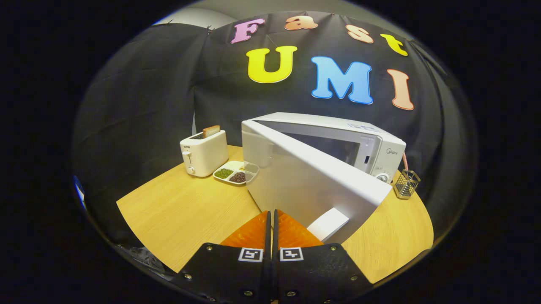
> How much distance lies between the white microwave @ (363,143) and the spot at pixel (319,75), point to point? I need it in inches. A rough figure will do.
Approximately 23 in.
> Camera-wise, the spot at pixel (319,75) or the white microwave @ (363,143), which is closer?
The white microwave @ (363,143) sits closer.
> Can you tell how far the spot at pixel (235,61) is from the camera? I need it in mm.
Looks like 681 mm.
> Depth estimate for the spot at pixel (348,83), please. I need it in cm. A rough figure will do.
Maybe 56 cm.
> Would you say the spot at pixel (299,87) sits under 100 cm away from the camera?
yes
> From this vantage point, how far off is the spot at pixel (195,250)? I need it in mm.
It's 207 mm away.
